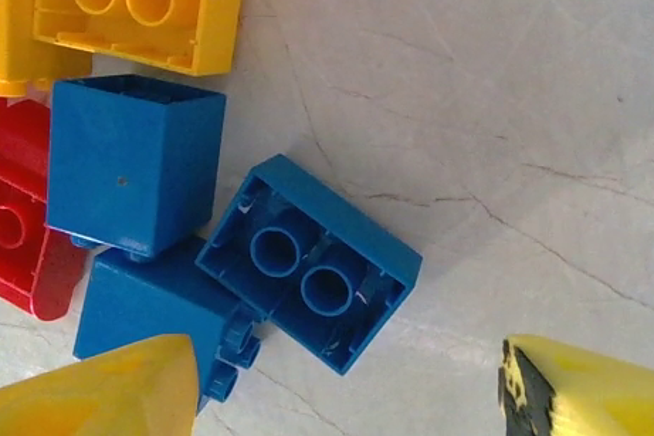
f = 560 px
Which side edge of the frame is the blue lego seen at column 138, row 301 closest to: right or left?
Left.

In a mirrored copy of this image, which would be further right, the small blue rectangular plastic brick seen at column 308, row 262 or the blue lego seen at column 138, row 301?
The blue lego.

